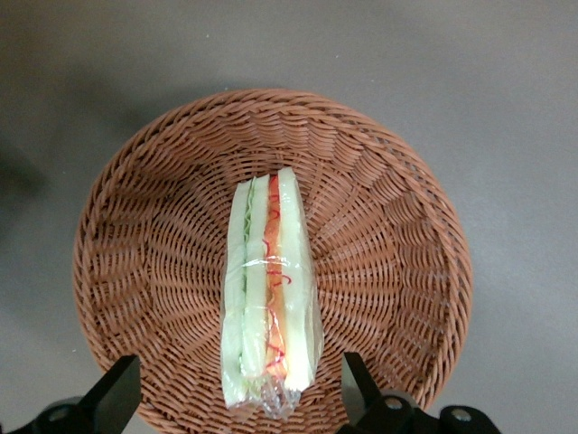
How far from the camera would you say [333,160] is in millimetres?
266

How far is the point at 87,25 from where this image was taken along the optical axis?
0.284 m

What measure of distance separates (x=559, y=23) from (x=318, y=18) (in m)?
0.175

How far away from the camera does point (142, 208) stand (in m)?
0.278

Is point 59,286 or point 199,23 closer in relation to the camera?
point 199,23

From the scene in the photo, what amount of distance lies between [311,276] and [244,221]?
59mm

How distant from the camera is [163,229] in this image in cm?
29.3

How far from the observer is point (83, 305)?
0.268 m

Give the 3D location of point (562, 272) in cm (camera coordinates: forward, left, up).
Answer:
(28.6, -22.2, -4.2)

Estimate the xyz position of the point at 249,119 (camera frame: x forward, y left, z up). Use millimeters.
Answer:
(241, 29, 70)

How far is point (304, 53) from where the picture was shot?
0.896ft

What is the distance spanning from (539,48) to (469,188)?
0.112m

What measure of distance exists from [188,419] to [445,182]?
0.288 m

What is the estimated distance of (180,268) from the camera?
298mm

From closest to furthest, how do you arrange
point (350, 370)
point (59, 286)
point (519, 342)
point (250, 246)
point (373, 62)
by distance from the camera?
point (350, 370) < point (250, 246) < point (373, 62) < point (519, 342) < point (59, 286)

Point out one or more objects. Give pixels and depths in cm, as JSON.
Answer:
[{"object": "basket", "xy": [397, 235], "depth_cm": 27.7}, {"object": "sandwich", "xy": [269, 293], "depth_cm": 20.4}]

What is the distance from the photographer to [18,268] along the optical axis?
32.9 cm

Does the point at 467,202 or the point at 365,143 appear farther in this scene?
the point at 467,202
